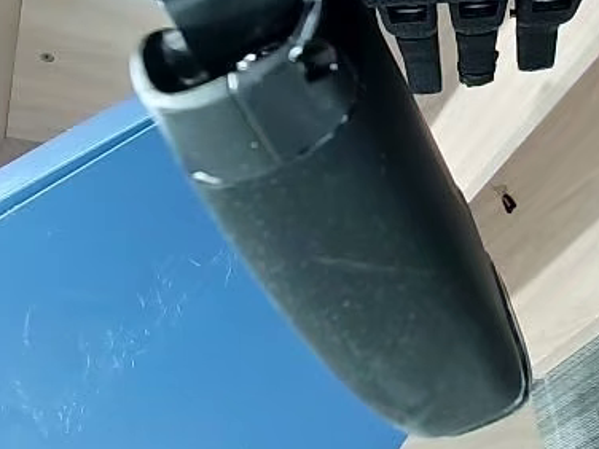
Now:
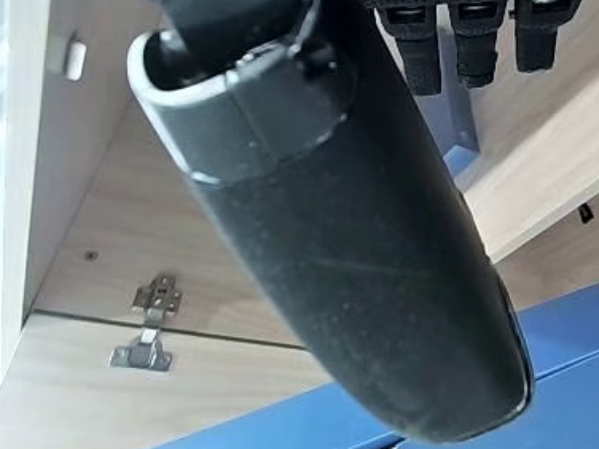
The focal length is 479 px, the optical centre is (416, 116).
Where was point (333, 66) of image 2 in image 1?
on the gripper
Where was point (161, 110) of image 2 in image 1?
on the gripper
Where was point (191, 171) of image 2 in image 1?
on the gripper
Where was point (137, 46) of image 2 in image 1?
on the gripper
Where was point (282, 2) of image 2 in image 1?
on the gripper
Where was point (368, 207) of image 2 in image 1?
on the gripper
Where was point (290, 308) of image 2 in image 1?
on the gripper
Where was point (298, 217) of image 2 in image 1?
on the gripper
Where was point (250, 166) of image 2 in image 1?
on the gripper
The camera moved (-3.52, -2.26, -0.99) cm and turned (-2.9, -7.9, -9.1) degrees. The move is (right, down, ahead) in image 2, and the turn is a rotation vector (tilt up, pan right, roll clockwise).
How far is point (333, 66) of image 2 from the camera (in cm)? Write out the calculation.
In image 1: it moves with the camera, so can't triangulate
Depth ≈ 5.9 cm
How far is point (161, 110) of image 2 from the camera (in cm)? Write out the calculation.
In image 1: it moves with the camera, so can't triangulate
Depth ≈ 6.1 cm
